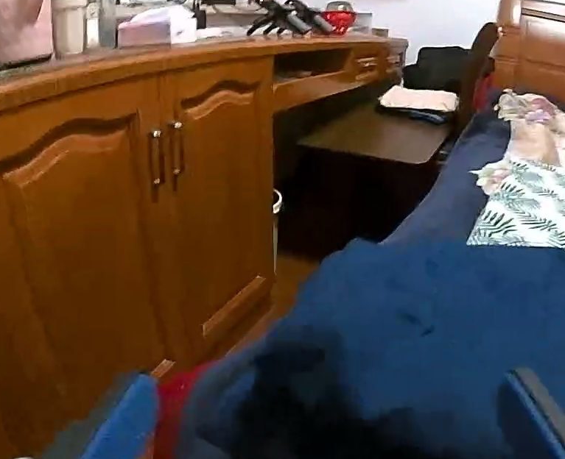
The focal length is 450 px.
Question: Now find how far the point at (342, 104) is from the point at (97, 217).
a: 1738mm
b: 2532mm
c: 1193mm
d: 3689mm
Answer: c

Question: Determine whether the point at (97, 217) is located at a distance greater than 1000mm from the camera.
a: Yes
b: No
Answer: b

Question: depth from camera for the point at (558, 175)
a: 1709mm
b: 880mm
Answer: b

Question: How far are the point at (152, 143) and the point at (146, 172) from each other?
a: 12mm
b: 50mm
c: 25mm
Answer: b

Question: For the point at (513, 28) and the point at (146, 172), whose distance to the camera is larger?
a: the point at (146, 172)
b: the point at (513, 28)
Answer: b

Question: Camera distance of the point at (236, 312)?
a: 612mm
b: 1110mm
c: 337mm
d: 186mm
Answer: b

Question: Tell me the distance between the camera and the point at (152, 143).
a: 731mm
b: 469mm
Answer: a

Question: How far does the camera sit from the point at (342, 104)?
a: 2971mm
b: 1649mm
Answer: b

